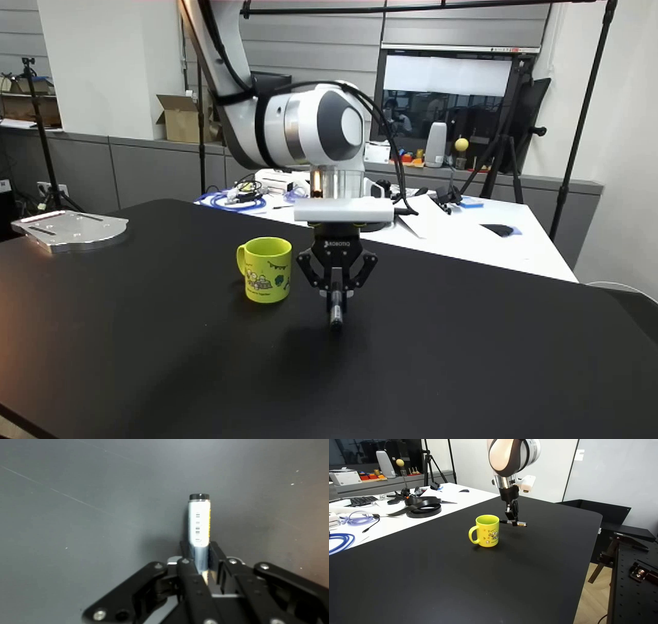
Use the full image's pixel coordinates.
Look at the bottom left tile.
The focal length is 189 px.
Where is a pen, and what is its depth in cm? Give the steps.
Pixel: (199, 521)
Edge pixels: (187, 533), (209, 533)
Apparent size = 209 − 187 = 22 px
Real size ≈ 1.9 cm
Distance from the camera = focal length × real size ÷ apparent size = 189 × 1.9 ÷ 22 = 16.3 cm
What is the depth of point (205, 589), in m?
0.092
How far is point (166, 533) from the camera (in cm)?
19.8
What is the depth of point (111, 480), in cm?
19.7
